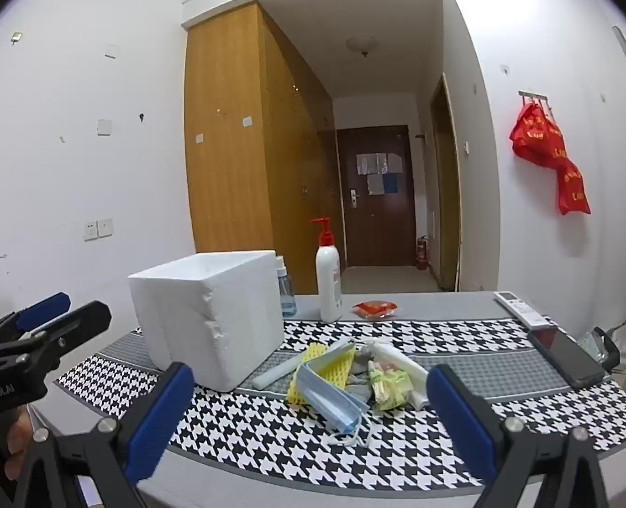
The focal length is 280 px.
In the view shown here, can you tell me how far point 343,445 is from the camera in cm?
22.7

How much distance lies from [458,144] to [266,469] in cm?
223.3

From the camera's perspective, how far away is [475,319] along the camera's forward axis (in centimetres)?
46.3

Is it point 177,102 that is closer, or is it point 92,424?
point 92,424

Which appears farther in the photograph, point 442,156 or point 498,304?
point 442,156

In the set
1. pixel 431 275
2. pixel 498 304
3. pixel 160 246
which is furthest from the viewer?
pixel 431 275

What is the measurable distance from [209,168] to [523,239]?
186.4cm

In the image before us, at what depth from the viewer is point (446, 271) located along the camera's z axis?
2745 mm

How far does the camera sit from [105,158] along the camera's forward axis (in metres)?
1.06

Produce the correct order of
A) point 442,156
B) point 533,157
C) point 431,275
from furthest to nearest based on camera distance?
point 431,275
point 442,156
point 533,157

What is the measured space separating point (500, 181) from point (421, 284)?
2044 mm

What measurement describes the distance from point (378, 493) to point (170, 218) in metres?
1.73

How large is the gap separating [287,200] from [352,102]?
2.72m

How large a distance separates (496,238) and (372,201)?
271.3 cm

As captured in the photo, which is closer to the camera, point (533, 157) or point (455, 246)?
point (533, 157)

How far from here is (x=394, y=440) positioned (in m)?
0.22

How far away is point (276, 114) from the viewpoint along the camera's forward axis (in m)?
1.73

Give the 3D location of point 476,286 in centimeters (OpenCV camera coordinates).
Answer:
(107.5, 18.8, 160.1)

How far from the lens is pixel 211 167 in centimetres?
164.8

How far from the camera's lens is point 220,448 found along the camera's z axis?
0.744 feet

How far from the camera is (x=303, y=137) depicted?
2.31 metres

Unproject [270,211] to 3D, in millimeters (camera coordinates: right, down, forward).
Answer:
(-247, -250, 1620)

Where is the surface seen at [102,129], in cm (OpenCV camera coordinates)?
(-104.5, -67.0, 101.3)
